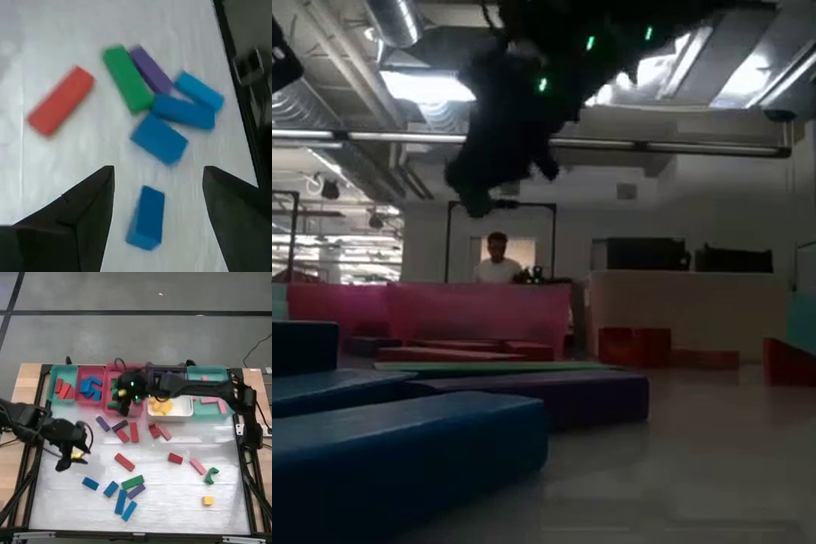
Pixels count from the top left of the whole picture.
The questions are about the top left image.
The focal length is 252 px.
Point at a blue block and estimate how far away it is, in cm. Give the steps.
Pixel: (145, 217)
Endpoints: (140, 248), (159, 191)
Apparent span = √((159 - 140)² + (248 - 191)²) = 60 px
Actual span ≈ 6.3 cm
Distance from the camera = focal length · actual span / apparent span = 252 · 6.3 / 60 = 26.5 cm
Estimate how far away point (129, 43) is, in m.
0.354
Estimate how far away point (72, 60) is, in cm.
31.7
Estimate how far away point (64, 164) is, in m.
0.272
